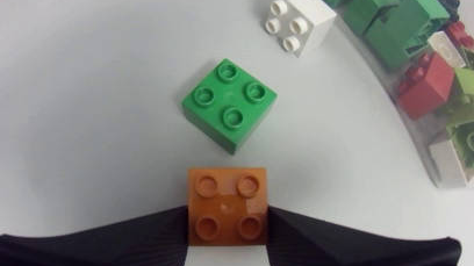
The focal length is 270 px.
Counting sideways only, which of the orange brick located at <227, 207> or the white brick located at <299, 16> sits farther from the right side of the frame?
The orange brick.
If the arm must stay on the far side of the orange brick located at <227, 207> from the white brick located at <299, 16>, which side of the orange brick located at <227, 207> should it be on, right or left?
Left.
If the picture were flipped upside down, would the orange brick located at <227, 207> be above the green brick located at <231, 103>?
Yes.
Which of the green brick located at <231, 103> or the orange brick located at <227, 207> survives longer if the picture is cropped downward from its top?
The orange brick.
